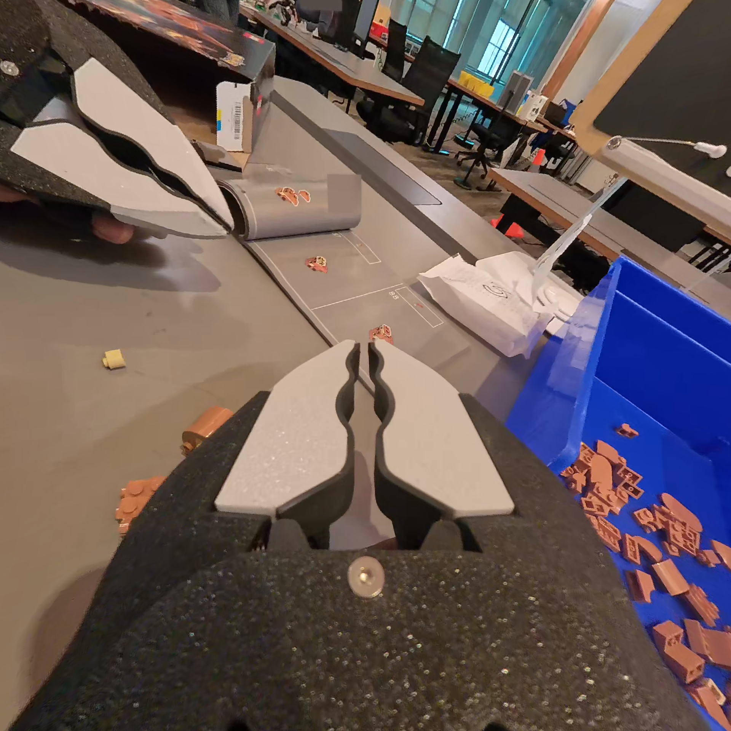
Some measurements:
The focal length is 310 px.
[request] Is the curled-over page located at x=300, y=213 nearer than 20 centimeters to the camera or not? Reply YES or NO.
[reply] NO
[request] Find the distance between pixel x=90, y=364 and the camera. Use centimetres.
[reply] The camera is 17 centimeters from pixel x=90, y=364.
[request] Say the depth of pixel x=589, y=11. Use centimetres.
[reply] Roughly 440 centimeters.
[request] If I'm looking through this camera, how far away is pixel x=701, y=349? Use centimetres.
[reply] Roughly 27 centimeters from the viewpoint.
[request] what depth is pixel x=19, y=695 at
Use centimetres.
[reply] It's roughly 10 centimeters from the lens.
